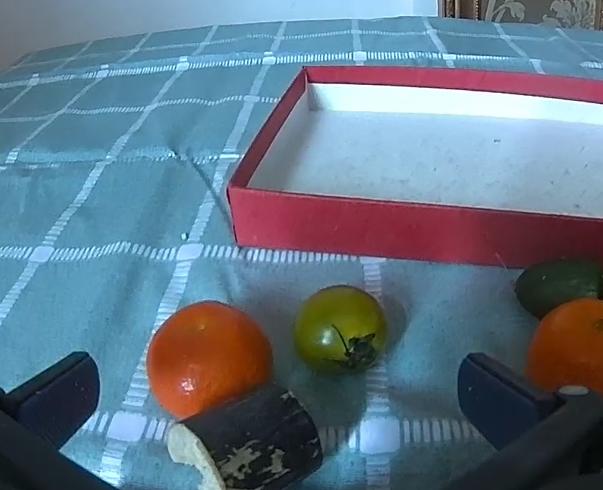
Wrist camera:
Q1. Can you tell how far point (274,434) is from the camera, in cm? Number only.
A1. 14.9

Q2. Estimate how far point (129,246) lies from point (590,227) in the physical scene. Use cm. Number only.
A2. 22.9

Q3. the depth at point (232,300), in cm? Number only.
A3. 24.4

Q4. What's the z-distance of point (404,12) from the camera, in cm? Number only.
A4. 91.9

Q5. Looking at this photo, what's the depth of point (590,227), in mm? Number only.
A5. 220

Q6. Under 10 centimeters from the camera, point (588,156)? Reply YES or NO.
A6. NO.

